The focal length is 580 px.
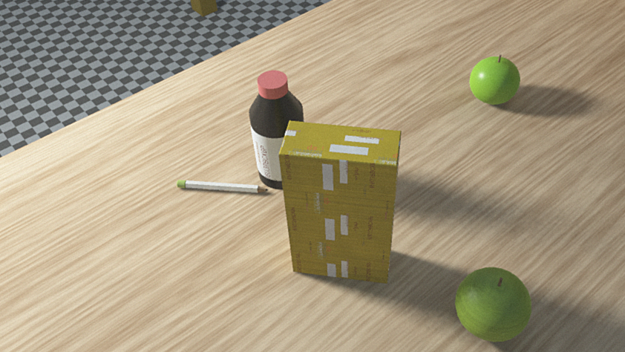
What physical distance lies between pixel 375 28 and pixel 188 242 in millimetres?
447

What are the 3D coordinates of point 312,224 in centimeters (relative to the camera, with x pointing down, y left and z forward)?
(4.3, 0.0, 51.3)

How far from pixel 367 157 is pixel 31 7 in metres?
2.402

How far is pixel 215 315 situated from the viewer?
1.790ft

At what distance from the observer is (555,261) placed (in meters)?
0.569

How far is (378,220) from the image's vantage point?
492 mm

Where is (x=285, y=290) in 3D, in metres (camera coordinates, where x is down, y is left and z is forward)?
(0.111, 0.026, 0.560)

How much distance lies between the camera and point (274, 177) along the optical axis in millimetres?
638

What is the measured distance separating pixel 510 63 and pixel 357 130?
0.325 meters

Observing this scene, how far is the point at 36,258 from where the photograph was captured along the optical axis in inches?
23.65

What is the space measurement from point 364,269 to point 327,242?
49 millimetres

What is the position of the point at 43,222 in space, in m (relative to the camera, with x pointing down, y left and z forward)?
(0.050, 0.292, 0.634)

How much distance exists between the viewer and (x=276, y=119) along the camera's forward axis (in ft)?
1.906

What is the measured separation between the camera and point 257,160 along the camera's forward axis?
25.03 inches

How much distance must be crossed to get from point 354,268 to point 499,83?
0.307 metres

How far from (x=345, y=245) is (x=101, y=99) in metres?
1.658

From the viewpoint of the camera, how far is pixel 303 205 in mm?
496

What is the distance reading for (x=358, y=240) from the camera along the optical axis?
51.8 centimetres
